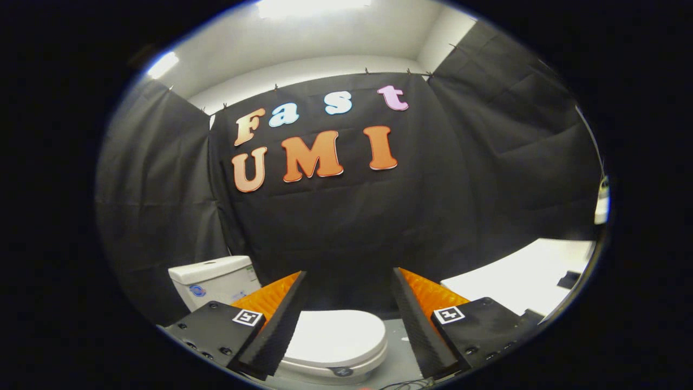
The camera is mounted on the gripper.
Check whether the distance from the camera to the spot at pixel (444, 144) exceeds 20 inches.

yep

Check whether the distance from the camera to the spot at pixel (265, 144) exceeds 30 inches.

yep

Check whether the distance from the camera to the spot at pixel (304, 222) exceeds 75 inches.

nope

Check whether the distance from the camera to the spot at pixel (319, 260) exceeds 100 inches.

nope

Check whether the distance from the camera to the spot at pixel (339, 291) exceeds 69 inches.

nope

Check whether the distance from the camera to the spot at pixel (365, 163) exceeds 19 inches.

yep

